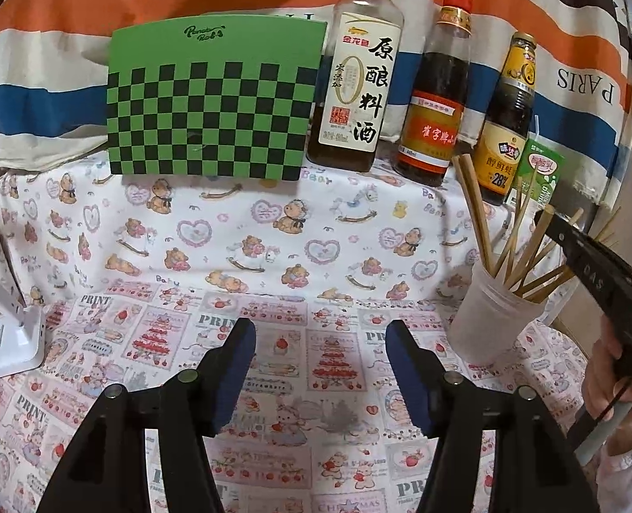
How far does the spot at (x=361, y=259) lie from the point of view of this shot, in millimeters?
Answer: 291 millimeters
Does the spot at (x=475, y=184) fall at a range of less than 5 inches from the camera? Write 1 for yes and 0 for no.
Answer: 0
